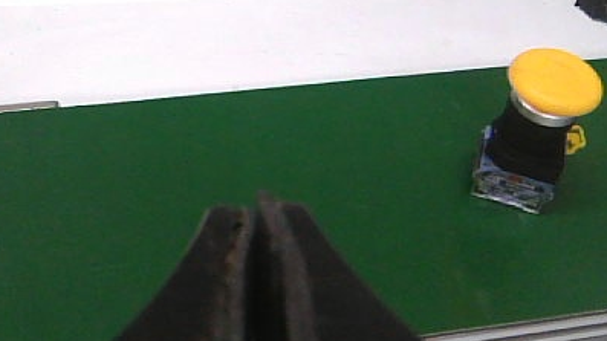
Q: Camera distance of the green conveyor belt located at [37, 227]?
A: 13.3 in
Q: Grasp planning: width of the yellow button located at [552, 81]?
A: 1.5 in
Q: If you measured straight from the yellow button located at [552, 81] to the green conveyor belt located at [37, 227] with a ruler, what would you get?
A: 9.3 in
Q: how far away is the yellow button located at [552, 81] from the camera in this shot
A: 13.0 in
